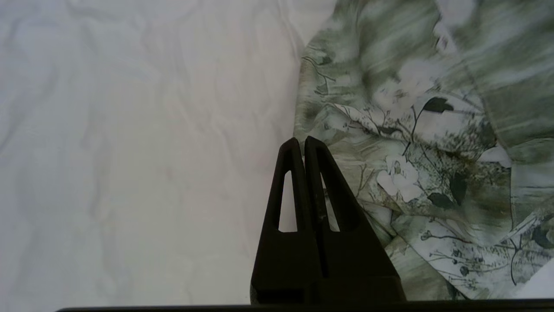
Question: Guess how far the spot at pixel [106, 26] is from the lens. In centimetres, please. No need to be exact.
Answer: 30

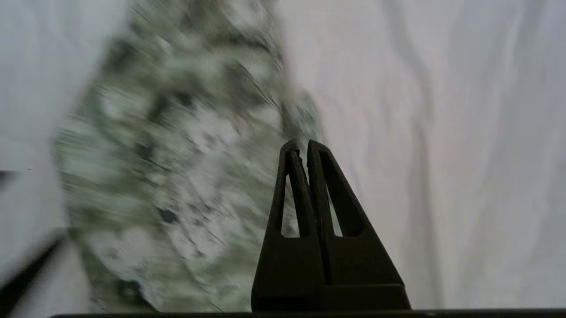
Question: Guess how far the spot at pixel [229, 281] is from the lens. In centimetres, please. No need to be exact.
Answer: 29

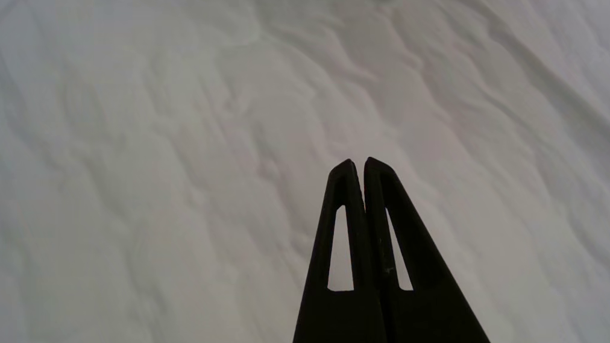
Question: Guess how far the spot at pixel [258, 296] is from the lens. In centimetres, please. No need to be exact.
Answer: 29

